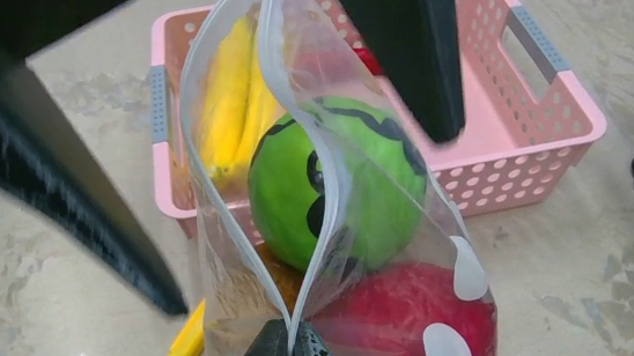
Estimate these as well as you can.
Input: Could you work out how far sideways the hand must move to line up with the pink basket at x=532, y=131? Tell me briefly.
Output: 193 mm right, more or less.
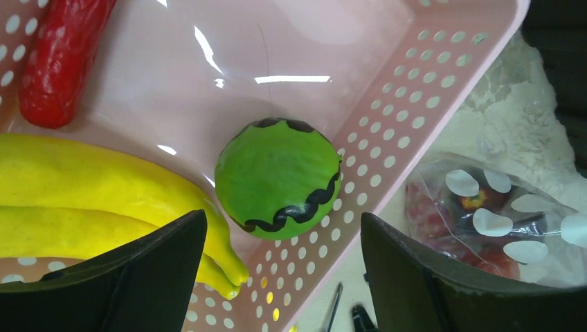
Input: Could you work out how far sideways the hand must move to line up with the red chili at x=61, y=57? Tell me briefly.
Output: 111 mm left, more or less.
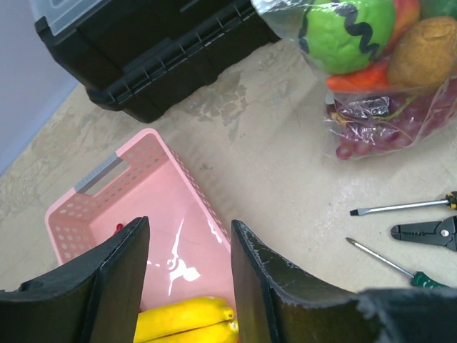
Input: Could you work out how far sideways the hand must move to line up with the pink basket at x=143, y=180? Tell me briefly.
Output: 91 mm left, more or less.
